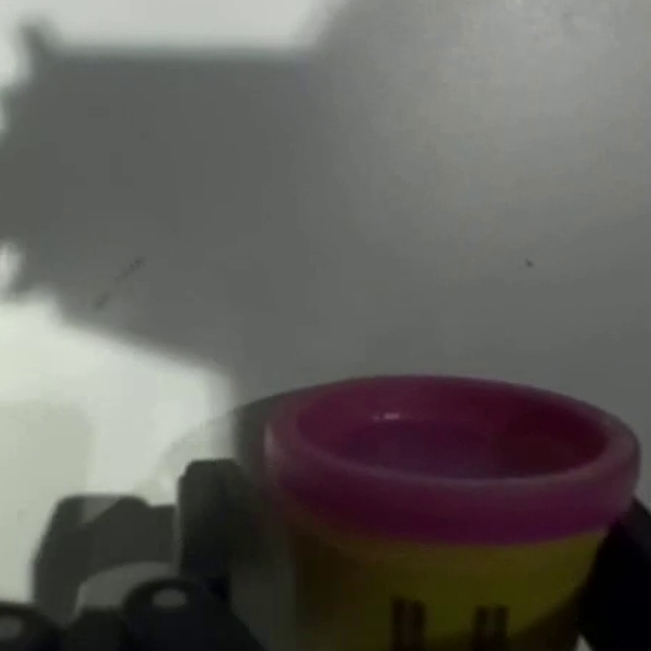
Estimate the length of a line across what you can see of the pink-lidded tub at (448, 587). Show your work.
True size ≈ 3.9 cm
Edge pixels: (285, 543), (581, 593)
Size in pixels = √((581 - 285)² + (593 - 543)²) = 300 px
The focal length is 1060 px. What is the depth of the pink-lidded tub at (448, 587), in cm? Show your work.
Distance from the camera = focal length × true size / size in pixels = 1060 × 3.9 / 300 = 13.8 cm
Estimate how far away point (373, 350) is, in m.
0.176
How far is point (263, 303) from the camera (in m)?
0.173
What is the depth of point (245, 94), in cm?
16.7
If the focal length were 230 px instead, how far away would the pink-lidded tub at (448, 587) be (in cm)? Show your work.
Distance from the camera = focal length × true size / size in pixels = 230 × 3.9 / 300 = 3.0 cm
